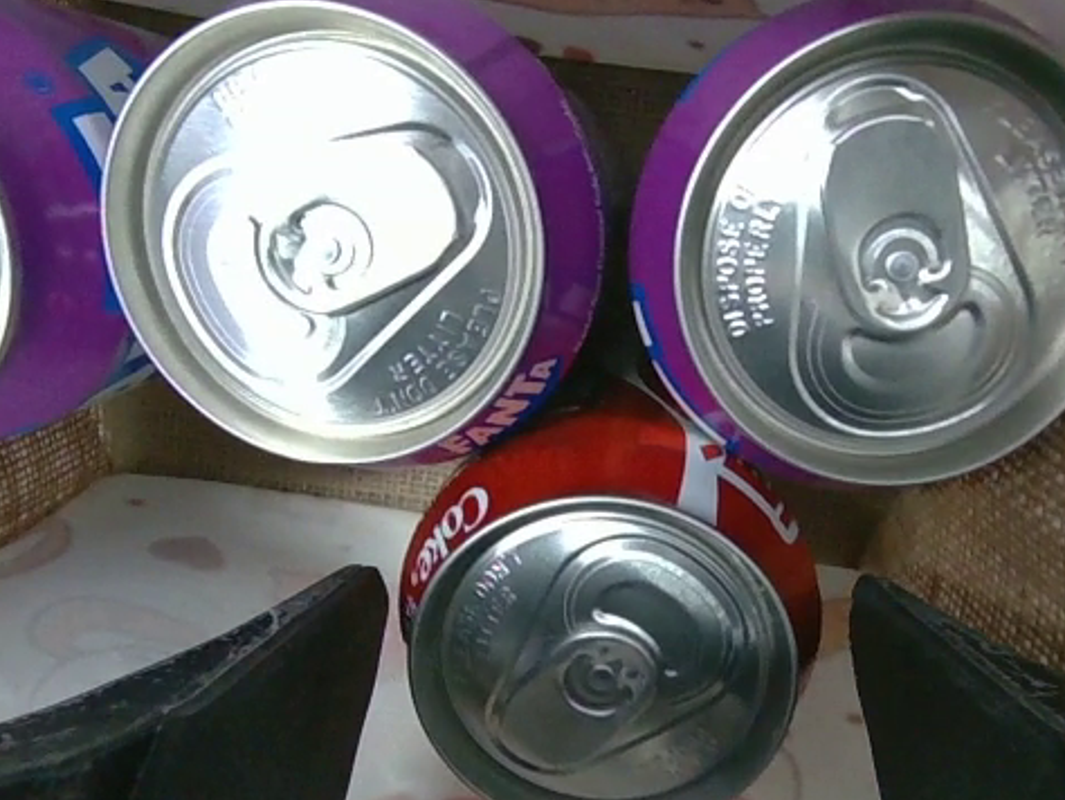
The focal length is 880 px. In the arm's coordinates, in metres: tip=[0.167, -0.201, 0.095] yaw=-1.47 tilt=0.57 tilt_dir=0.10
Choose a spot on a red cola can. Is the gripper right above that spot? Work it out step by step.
Red cola can: pixel (610, 594)
Going straight down, the gripper lands at: (631, 597)
Offset right in the picture ≈ -0.003 m
Offset up in the picture ≈ 0.014 m
Picture right, in the arm's axes = (cos(yaw), sin(yaw)) = (cos(-1.47), sin(-1.47)) = (0.101, -0.995)
Picture up, in the arm's axes = (-sin(yaw), cos(yaw)) = (0.995, 0.101)
Move = offset right * picture right + offset up * picture up = -0.003 * (0.101, -0.995) + 0.014 * (0.995, 0.101) = (0.014, 0.004) m
Goal = tip + move = (0.167, -0.201) + (0.014, 0.004) = (0.181, -0.197) m
Distance to move = sqrt(0.014^2 + 0.004^2) = 0.015 m
Lined up (within 0.02 m)? 0.015 < 0.02, so yes
